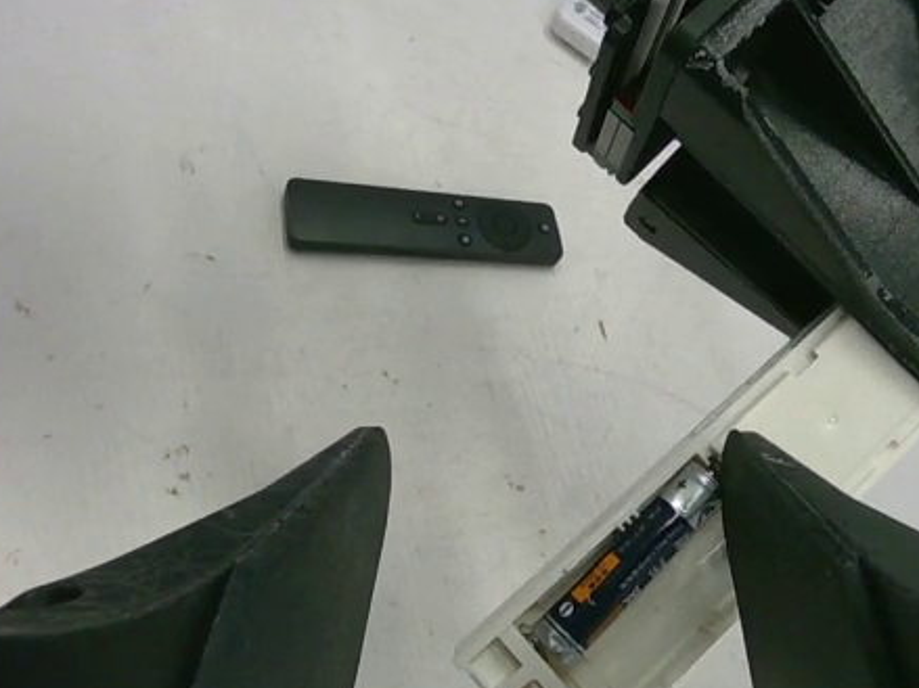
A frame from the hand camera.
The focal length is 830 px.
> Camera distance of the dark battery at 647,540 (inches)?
5.6 in
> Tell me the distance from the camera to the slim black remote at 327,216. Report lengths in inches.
16.2 in
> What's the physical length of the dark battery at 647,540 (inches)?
1.6 in
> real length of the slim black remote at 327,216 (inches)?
5.8 in
